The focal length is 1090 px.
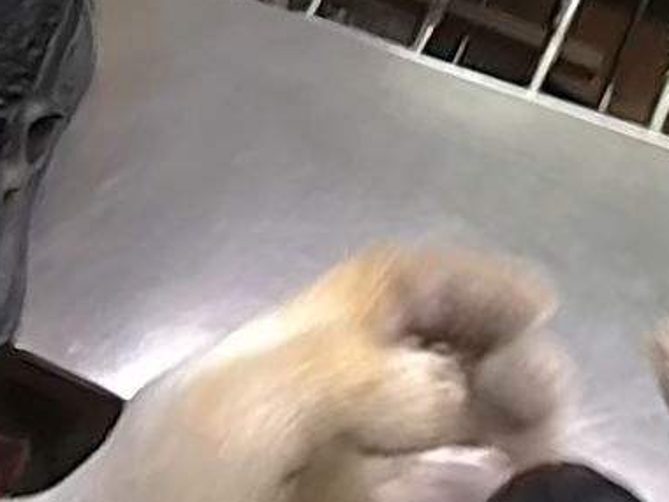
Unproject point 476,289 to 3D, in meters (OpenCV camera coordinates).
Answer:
(0.040, 0.010, 0.318)

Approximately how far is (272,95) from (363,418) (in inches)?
12.64

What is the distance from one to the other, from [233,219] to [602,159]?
18.7 centimetres

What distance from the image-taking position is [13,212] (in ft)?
1.725

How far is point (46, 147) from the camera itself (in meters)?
0.557

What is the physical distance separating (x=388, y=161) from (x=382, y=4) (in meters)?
0.397

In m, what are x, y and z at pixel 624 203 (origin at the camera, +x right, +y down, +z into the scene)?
(0.142, -0.024, 0.546)

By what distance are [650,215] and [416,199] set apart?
0.373 feet

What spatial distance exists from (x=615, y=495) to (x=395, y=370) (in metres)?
0.059

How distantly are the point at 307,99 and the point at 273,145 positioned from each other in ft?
0.101

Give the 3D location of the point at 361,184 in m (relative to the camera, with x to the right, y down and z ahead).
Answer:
(0.014, -0.035, 0.556)

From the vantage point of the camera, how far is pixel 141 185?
1.817 ft

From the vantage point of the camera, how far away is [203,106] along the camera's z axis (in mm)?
568

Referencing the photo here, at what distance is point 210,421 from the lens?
267 mm

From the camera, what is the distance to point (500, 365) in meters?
0.321

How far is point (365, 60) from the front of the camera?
0.572 m

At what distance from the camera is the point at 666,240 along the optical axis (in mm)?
539

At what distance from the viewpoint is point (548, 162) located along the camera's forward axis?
1.824 ft
